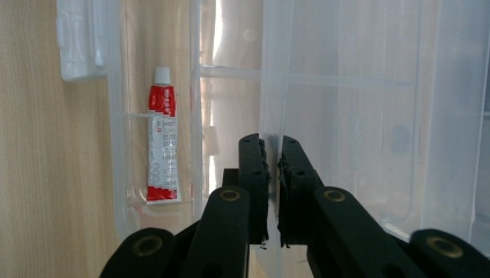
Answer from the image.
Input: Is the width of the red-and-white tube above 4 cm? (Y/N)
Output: N
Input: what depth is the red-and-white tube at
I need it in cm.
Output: 21.7 cm
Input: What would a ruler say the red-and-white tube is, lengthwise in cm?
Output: 11.7 cm
